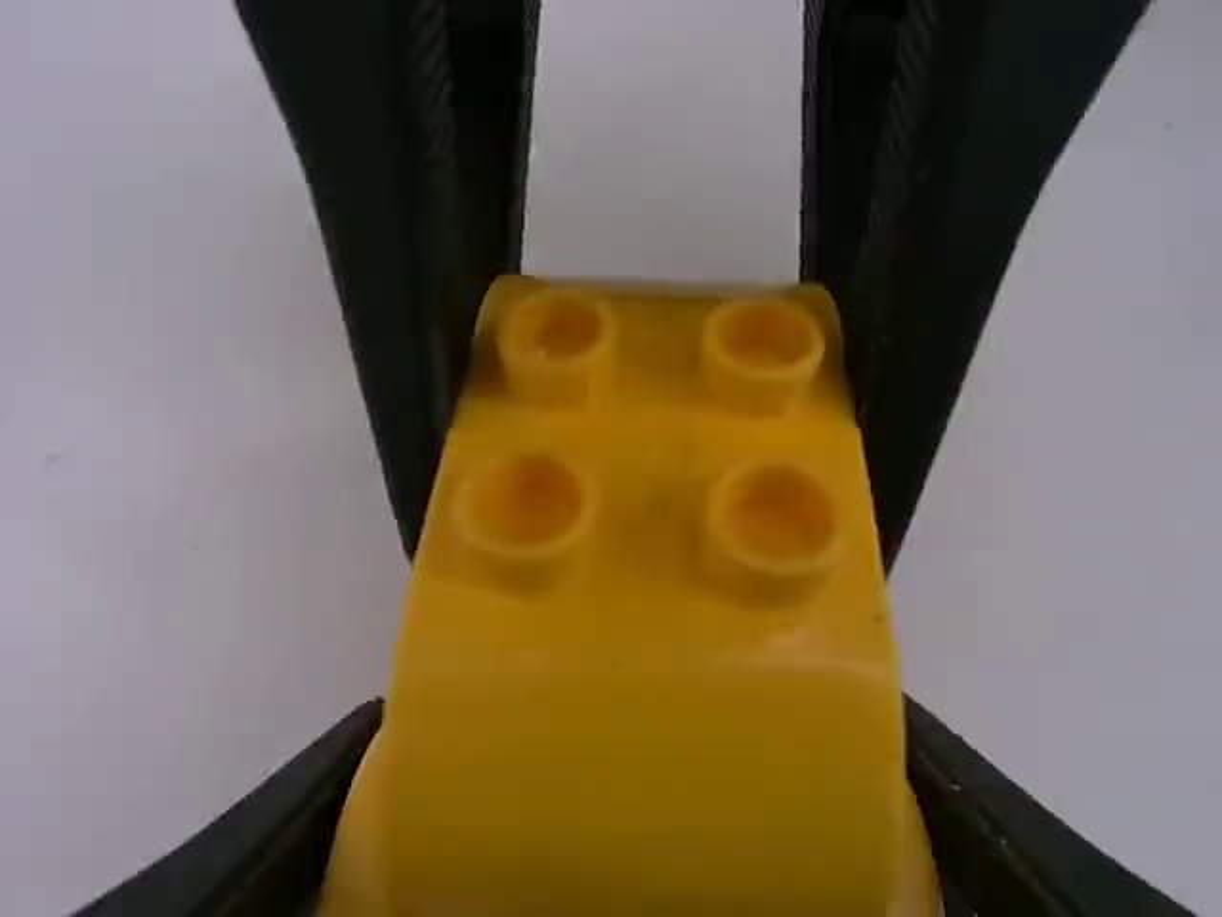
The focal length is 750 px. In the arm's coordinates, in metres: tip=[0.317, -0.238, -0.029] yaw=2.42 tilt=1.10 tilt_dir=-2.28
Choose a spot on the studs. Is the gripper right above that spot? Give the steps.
Studs: at (768, 522)
Spot straight below the gripper: (631, 736)
Gap right in the picture ≈ 0.011 m
Gap up in the picture ≈ 0.001 m
Picture right, in the arm's axes = (cos(yaw), sin(yaw)) = (cos(2.42), sin(2.42)) = (-0.751, 0.661)
Picture up, in the arm's axes = (-sin(yaw), cos(yaw)) = (-0.661, -0.751)
Move = gap right · picture right + gap up · picture up = 0.011 · (-0.751, 0.661) + 0.001 · (-0.661, -0.751) = (-0.009, 0.007) m
Target = tip + move = (0.317, -0.238) + (-0.009, 0.007) = (0.308, -0.231) m
Distance to move = √((-0.009)² + 0.007²) = 0.011 m
Lined up (within 0.02 m)? 0.011 < 0.02, so yes
